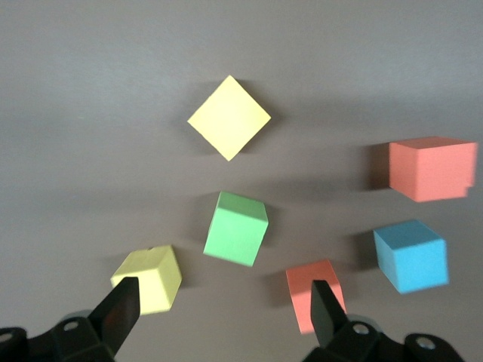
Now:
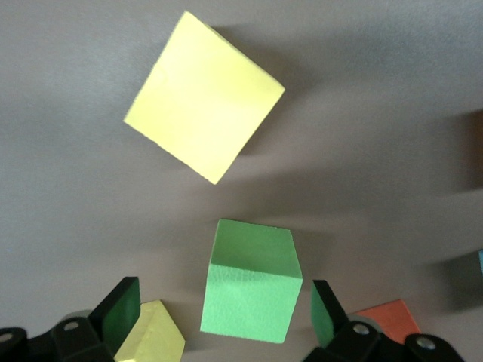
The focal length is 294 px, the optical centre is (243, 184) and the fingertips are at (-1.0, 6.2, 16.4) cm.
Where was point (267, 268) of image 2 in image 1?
[249, 214]
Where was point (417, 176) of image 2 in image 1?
[340, 178]
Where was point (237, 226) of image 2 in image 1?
[231, 196]
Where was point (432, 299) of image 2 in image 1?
[346, 260]
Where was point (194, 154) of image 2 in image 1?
[221, 143]
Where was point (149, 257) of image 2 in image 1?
[171, 212]
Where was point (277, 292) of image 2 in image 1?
[252, 230]
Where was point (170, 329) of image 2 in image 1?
[175, 266]
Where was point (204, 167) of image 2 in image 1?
[224, 150]
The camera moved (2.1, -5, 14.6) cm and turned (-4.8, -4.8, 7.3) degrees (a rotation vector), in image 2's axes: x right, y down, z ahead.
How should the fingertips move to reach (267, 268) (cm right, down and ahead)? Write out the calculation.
Match in image 1: (249, 214)
Lens distortion: small
With the camera's turn undone = (249, 214) rotated by (4.8, 4.8, -7.3) degrees = (276, 187)
Shift in y = 187 - 268 = -81 px
Pixels from centre = 187 - 184 = 3 px
Depth = (focal length * move down - pixels from centre * move ahead) / shift = (294 * (-5) - 3 * 14.6) / (-81) = (-1470 - 43.8) / (-81) = -1513.8 / (-81) = 18.7 cm
Right of the camera = (x - centre x) * depth / focal length = (267 - 243) * 18.7 / 294 = 1.5 cm
Down from the camera = (y - centre y) * depth / focal length = (268 - 184) * 18.7 / 294 = 5.3 cm
From the fingertips = (right, down, depth) - fingertips = (1.5, 5.3, 18.7) - (-1.0, 6.2, 16.4) = (2.5, -0.9, 2.3) cm
If I closed now, would that point be between the fingertips? no
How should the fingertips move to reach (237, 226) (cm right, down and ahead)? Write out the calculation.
Match in image 1: (231, 196)
Lens distortion: small
With the camera's turn undone = (231, 196) rotated by (4.8, 4.8, -7.3) degrees = (256, 171)
Shift in y = 171 - 226 = -55 px
Pixels from centre = 171 - 184 = -13 px
Depth = (focal length * move down - pixels from centre * move ahead) / shift = (294 * (-5) - (-13) * 14.6) / (-55) = (-1470 - (-189.8)) / (-55) = -1280.2 / (-55) = 23.3 cm
Right of the camera = (x - centre x) * depth / focal length = (237 - 243) * 23.3 / 294 = -0.5 cm
Down from the camera = (y - centre y) * depth / focal length = (226 - 184) * 23.3 / 294 = 3.3 cm
From the fingertips = (right, down, depth) - fingertips = (-0.5, 3.3, 23.3) - (-1.0, 6.2, 16.4) = (0.5, -2.9, 6.9) cm
If I closed now, would that point be between the fingertips? no
